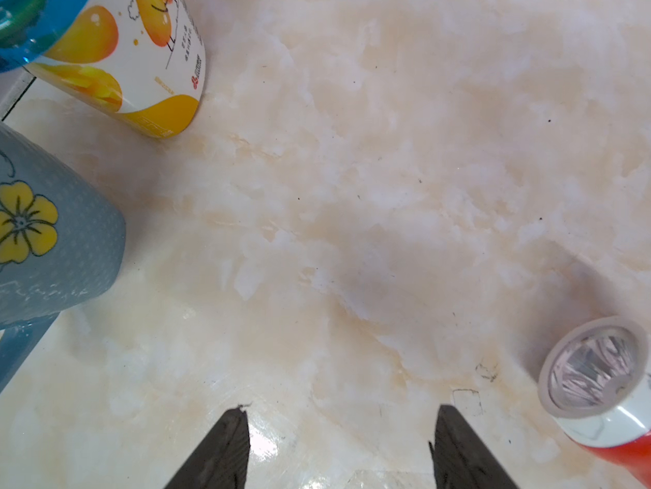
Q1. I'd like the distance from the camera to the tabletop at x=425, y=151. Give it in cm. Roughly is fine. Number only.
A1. 18

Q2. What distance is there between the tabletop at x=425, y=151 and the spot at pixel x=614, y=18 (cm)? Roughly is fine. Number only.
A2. 12

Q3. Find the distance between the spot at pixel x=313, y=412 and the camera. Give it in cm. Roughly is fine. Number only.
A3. 16

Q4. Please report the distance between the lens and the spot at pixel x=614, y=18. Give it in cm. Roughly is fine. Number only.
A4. 18

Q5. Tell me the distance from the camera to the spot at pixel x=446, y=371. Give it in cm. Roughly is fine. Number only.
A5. 16

